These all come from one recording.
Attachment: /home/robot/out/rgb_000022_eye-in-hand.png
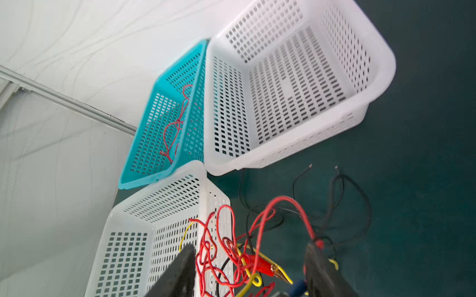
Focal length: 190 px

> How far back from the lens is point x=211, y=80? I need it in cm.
39.7 centimeters
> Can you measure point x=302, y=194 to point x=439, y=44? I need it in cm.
26.4 centimeters
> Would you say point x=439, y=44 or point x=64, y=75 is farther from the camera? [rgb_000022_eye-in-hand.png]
Point x=64, y=75
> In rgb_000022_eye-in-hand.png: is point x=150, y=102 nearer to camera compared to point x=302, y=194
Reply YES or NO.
NO
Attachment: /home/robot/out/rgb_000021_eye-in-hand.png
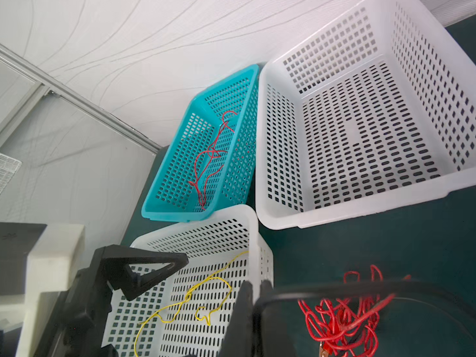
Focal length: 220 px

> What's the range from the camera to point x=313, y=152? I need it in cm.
39.8 centimeters
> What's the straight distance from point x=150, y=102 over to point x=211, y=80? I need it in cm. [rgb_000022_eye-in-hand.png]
30.1 centimeters
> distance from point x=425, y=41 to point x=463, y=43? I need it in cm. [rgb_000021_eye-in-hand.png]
12.8 centimeters
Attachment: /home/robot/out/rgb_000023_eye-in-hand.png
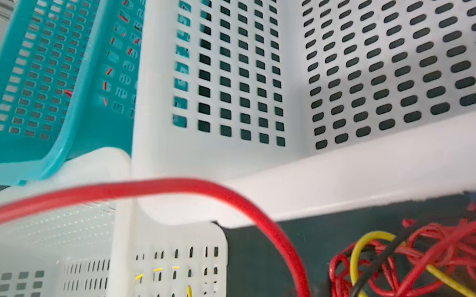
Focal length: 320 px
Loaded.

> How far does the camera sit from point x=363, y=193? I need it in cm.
8.7 centimeters
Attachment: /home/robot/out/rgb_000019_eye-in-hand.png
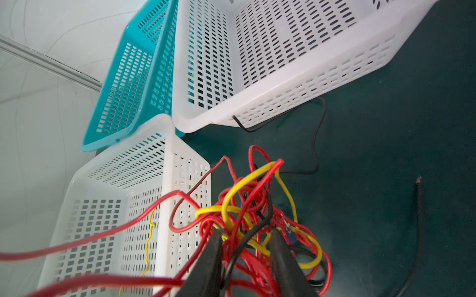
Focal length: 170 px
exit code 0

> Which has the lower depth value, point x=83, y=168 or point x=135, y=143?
Point x=135, y=143
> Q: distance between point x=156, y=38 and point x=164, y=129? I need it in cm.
40.0 centimeters
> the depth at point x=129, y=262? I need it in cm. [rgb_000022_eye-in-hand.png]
45.7 centimeters
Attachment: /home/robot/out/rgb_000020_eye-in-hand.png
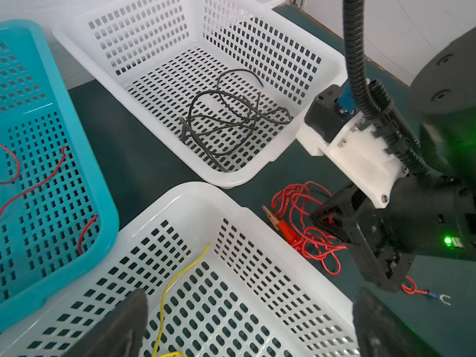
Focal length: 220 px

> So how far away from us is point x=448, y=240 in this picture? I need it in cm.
12.9 centimeters
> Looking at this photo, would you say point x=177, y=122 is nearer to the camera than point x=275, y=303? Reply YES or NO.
NO
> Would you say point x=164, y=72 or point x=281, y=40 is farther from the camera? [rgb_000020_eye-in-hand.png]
Point x=164, y=72
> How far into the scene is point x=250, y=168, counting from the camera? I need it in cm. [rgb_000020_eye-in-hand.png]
22.2 centimeters
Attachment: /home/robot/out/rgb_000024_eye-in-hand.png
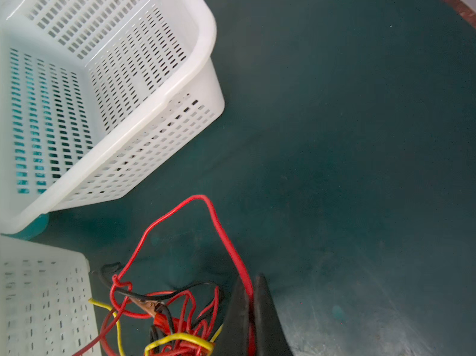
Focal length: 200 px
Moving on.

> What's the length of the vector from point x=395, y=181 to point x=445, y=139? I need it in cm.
5.1 centimeters
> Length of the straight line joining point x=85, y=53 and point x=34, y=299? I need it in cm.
37.1 centimeters
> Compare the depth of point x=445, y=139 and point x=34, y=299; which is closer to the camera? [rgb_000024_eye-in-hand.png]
Point x=445, y=139
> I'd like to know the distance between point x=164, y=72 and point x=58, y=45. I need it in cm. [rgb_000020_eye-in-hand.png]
16.0 centimeters
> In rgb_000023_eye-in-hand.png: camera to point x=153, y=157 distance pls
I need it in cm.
16.9 centimeters
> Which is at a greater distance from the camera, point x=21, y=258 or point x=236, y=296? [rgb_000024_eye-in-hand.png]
Point x=21, y=258
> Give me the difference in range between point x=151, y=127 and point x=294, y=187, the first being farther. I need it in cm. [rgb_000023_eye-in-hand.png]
7.2 centimeters
